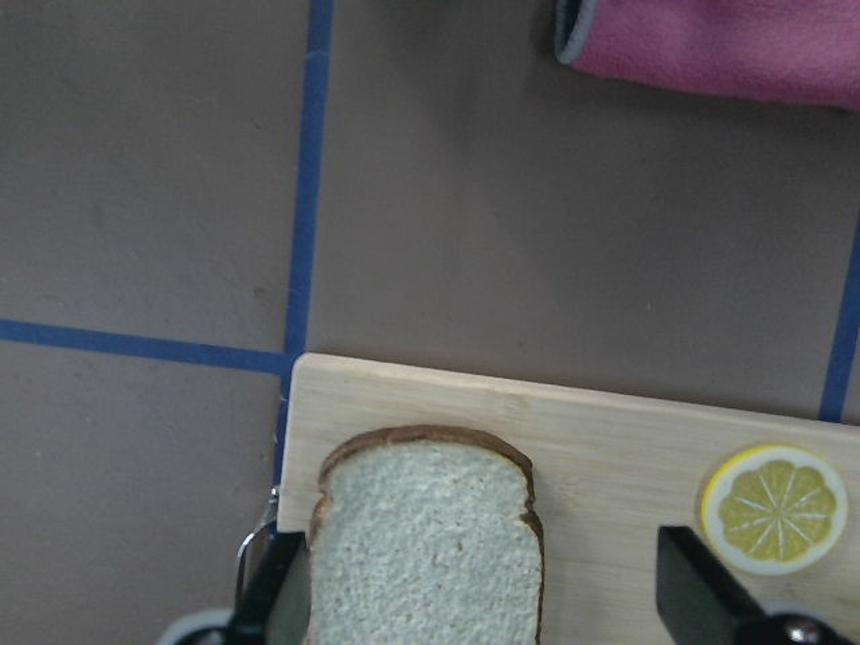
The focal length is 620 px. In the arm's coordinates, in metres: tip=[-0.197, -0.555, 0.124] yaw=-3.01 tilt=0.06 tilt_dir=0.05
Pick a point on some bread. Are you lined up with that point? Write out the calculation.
Bread: at (427, 536)
Where the gripper would land: (477, 438)
Gap right in the image: about -0.022 m
Gap up in the image: about -0.044 m
Image right, in the arm's axes = (cos(yaw), sin(yaw)) = (cos(-3.01), sin(-3.01)) = (-0.991, -0.131)
Image up, in the arm's axes = (-sin(yaw), cos(yaw)) = (0.131, -0.991)
Move = gap right * image right + gap up * image up = -0.022 * (-0.991, -0.131) + (-0.044) * (0.131, -0.991) = (0.016, 0.046) m
New position = tip + move = (-0.197, -0.555) + (0.016, 0.046) = (-0.181, -0.509) m
Length of the move = sqrt(0.016^2 + 0.046^2) = 0.049 m
Lined up (within 0.02 m)? 0.049 >= 0.02, so no
